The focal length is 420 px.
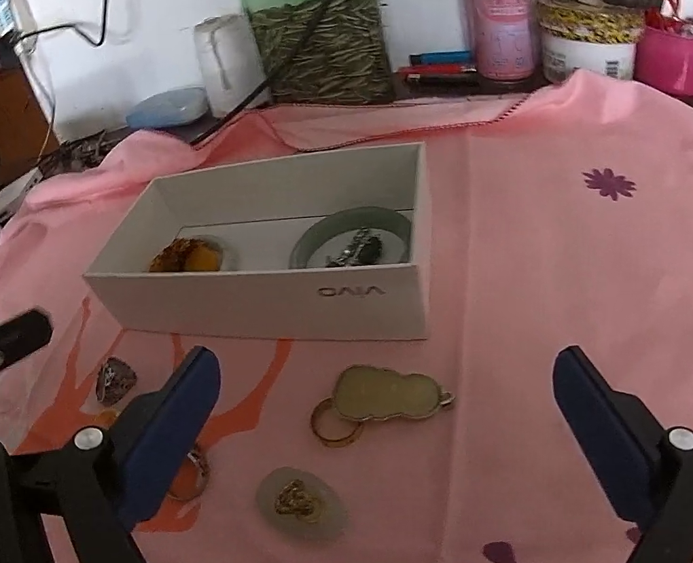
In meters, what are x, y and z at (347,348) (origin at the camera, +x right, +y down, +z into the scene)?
(0.000, 0.031, 0.190)

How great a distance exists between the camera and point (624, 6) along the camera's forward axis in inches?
9.22

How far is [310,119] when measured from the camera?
0.329 meters

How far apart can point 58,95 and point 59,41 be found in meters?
0.108

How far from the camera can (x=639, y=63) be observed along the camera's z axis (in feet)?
0.933

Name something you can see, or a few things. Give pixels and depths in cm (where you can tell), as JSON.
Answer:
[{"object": "pink cloth", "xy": [628, 309], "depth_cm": 15.9}, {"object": "gourd pendant", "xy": [386, 394], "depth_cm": 16.4}, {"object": "green bangle", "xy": [352, 234]}, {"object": "gold ring", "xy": [335, 428]}, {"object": "white box", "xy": [268, 295], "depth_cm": 17.8}, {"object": "round pendant", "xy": [298, 502], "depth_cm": 14.1}]

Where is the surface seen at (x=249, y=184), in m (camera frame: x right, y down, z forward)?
(-0.061, -0.060, 0.252)

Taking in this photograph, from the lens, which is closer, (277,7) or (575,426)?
(575,426)

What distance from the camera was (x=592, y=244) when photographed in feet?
0.626

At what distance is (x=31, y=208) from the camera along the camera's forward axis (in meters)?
0.365

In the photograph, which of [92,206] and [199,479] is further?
[92,206]

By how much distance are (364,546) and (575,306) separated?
13.6 centimetres

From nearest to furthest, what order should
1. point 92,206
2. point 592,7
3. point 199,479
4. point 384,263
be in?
point 199,479 < point 384,263 < point 592,7 < point 92,206

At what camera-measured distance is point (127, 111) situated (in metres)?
0.547

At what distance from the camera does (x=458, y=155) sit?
27.3cm

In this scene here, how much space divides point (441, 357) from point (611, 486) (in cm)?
10.7

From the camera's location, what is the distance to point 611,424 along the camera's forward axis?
0.072 m

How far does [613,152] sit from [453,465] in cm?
23.5
